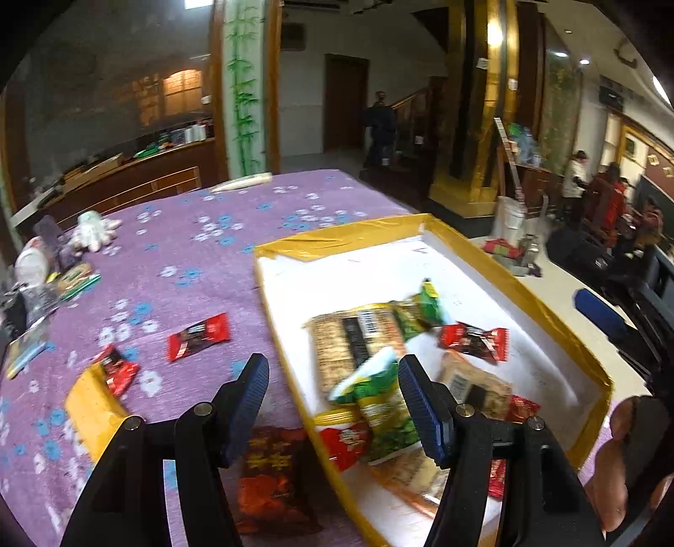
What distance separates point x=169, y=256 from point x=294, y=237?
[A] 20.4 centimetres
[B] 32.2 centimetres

A

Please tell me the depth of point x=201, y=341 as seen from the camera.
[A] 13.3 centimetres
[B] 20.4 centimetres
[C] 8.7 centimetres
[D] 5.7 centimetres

B

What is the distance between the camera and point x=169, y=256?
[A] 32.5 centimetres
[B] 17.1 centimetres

A

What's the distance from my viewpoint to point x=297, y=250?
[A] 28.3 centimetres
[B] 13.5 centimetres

A

